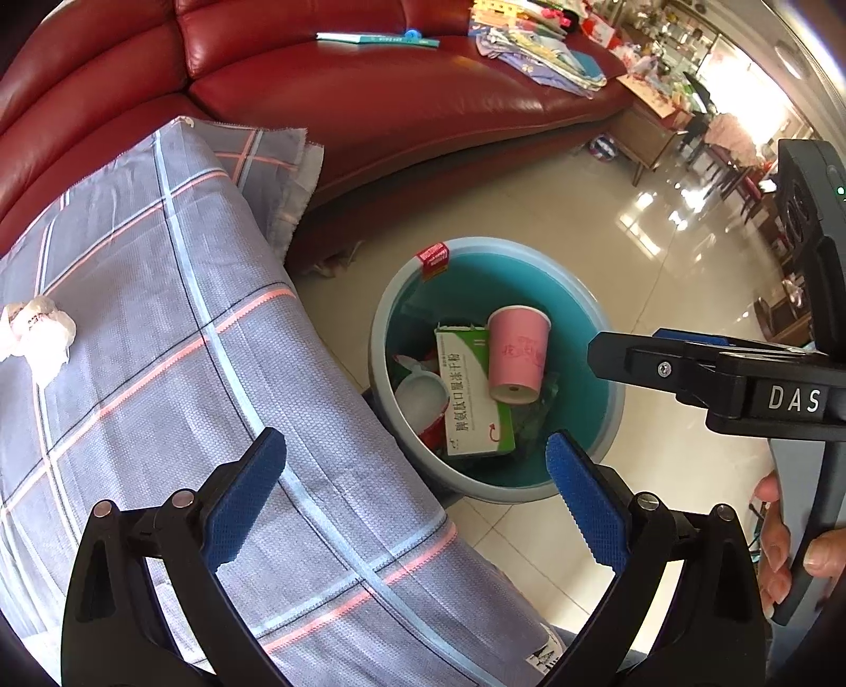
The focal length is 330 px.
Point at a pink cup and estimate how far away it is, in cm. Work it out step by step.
Pixel: (518, 327)
Edges: (519, 305), (519, 404)
Apparent span = 404 − 305 = 99 px
Real span ≈ 10.1 cm
Depth = focal length × real span / apparent span = 330 × 10.1 / 99 = 33.7 cm
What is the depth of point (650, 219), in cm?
118.6
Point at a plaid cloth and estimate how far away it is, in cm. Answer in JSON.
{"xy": [357, 583], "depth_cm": 12.2}
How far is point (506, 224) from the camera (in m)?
0.92
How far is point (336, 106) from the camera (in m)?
0.40
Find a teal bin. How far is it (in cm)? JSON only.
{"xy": [489, 275], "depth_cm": 32.4}
